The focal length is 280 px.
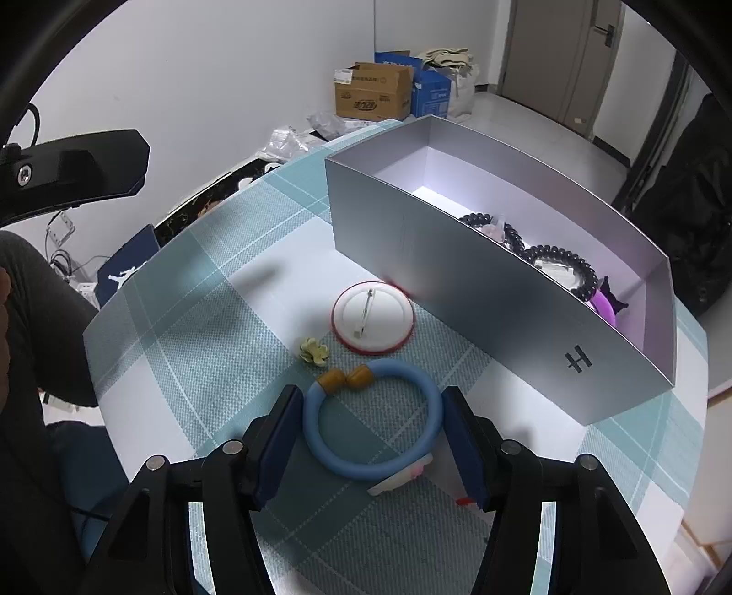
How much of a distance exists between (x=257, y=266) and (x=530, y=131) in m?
1.847

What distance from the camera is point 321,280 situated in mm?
157

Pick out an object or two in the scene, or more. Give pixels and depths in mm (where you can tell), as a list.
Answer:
- purple ring (606, 308)
- bench (219, 366): 129 mm
- blue ring bracelet (373, 419)
- pale white-and-pink charm (400, 478): 99 mm
- silver box (481, 293): 109 mm

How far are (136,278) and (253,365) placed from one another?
136 millimetres

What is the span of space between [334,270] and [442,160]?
11.1cm

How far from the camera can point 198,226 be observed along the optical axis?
7.12 inches

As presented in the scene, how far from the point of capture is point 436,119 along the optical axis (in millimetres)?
150

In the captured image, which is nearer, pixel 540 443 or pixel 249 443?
pixel 249 443

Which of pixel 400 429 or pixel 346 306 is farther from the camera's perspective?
pixel 346 306

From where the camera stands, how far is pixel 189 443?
0.355 feet

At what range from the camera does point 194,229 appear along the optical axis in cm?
18.0

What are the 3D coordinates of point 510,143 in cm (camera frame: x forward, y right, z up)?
(110.3, 69.8, 87.7)

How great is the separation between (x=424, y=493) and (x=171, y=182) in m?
1.042

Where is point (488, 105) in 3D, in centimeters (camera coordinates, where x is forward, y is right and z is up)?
(141.7, 79.8, 146.3)

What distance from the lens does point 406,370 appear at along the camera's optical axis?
123 mm

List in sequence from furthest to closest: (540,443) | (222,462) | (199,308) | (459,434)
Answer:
(199,308), (540,443), (459,434), (222,462)

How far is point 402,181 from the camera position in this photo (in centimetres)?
17.8

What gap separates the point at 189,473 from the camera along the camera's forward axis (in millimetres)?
62
